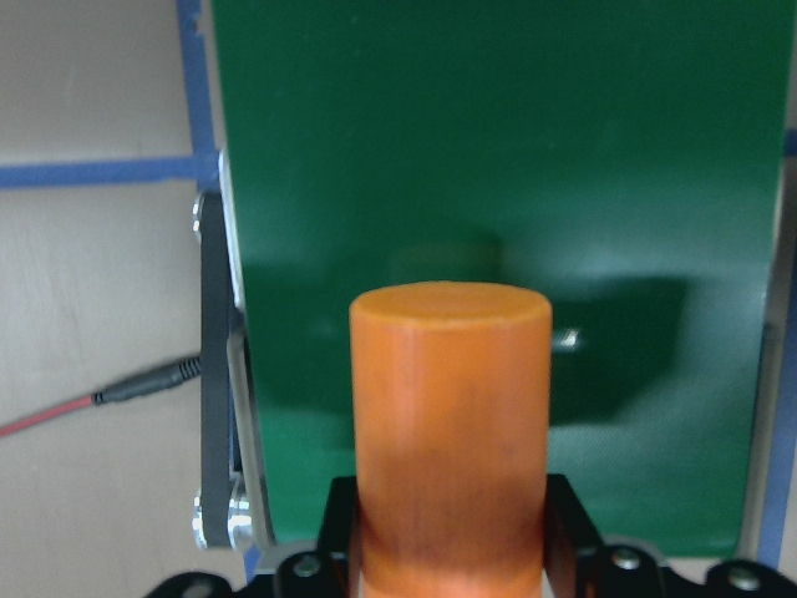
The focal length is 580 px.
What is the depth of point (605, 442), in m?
0.175
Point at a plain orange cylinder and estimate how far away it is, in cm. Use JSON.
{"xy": [452, 355], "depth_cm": 12.0}
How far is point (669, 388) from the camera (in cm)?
16.9
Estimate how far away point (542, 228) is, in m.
0.162
